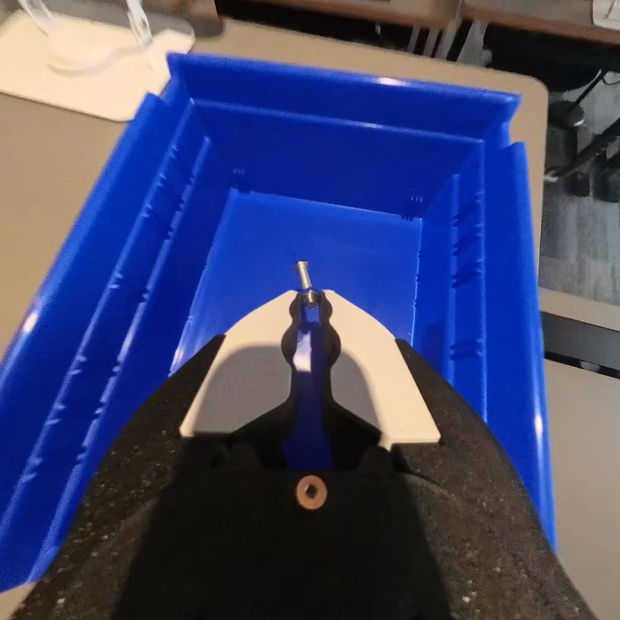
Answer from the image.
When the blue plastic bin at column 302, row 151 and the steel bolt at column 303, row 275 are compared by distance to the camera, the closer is the steel bolt.
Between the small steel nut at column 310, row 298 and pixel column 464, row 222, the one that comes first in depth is the small steel nut at column 310, row 298.
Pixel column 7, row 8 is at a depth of 33.4 centimetres.
